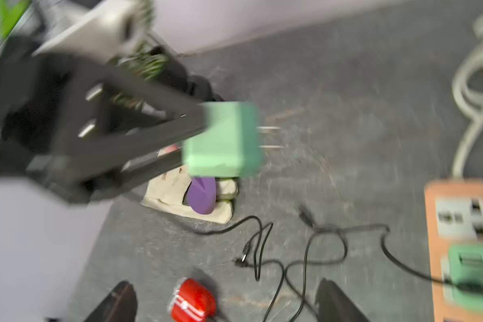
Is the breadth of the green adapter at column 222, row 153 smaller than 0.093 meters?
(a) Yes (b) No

a

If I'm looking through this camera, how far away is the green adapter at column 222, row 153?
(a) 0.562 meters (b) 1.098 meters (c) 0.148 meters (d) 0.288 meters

c

